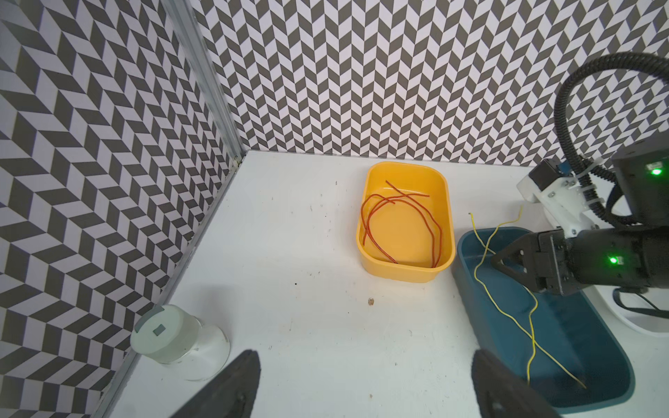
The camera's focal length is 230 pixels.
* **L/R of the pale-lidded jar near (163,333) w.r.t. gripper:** Left.
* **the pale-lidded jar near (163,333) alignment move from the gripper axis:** 22 cm to the left, 13 cm down.
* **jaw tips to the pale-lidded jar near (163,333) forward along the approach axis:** 13 cm.
